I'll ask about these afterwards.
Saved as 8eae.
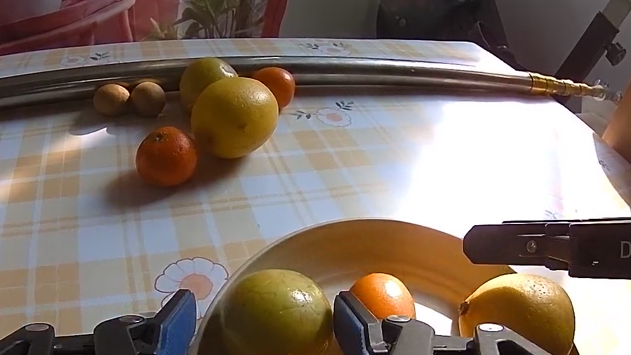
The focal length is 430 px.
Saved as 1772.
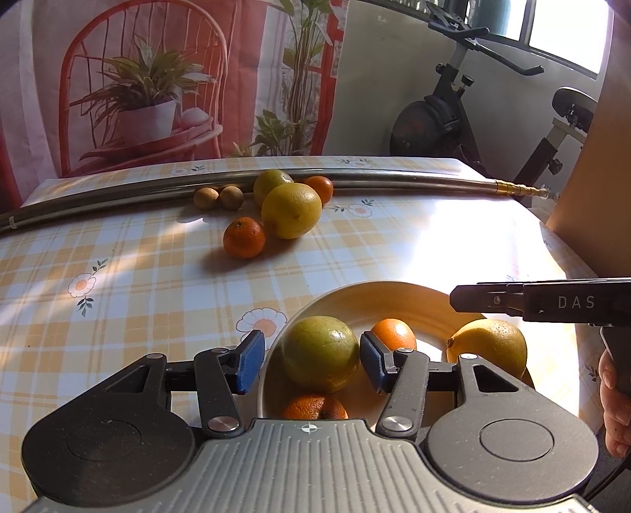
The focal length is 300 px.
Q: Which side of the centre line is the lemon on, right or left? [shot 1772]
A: right
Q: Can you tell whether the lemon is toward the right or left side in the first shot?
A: right
